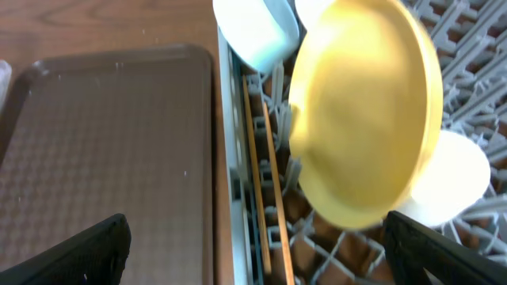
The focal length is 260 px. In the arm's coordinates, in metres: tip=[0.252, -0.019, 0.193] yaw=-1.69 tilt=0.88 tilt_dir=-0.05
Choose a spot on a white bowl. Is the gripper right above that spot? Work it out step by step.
White bowl: pixel (455, 178)
Going straight down, the gripper lands at: (265, 254)
Error right in the image ~ 0.136 m
Error up in the image ~ 0.045 m
Image right, in the arm's axes = (cos(yaw), sin(yaw)) = (cos(-1.69), sin(-1.69)) = (-0.119, -0.993)
Image up, in the arm's axes = (-sin(yaw), cos(yaw)) = (0.993, -0.119)
Move = error right * image right + error up * image up = 0.136 * (-0.119, -0.993) + 0.045 * (0.993, -0.119) = (0.029, -0.140) m
New position = tip + move = (0.252, -0.019) + (0.029, -0.140) = (0.281, -0.159) m
Length of the move = sqrt(0.029**2 + (-0.140)**2) = 0.143 m
Lined up (within 0.02 m)? 0.143 >= 0.02, so no
